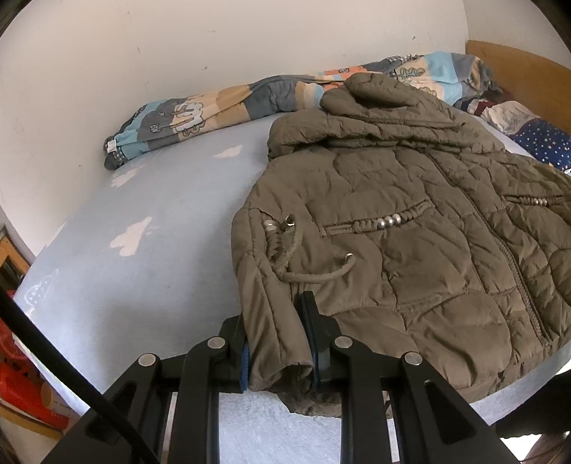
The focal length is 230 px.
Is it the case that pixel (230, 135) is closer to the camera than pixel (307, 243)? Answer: no
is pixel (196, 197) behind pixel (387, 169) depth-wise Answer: yes
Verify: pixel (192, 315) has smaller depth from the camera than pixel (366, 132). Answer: yes
